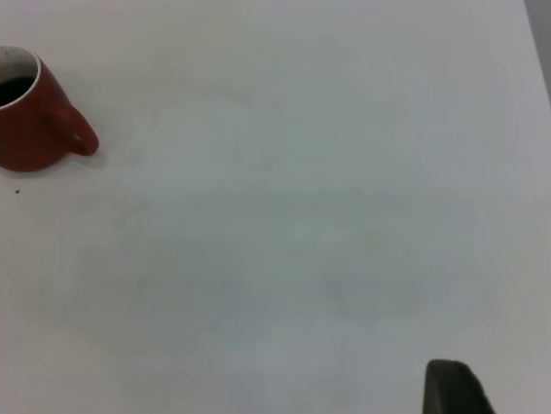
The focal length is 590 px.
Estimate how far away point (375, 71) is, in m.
0.641
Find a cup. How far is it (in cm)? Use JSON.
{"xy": [19, 123], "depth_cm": 52.4}
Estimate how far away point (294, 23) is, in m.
0.679
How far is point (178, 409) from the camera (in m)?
0.467
